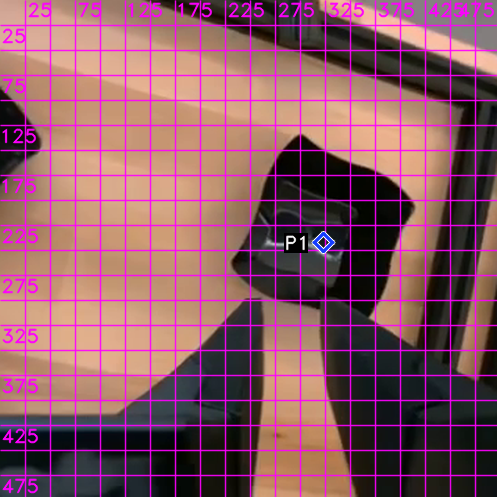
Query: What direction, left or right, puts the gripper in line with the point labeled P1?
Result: Right.
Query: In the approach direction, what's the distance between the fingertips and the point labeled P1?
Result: 0.176 metres.
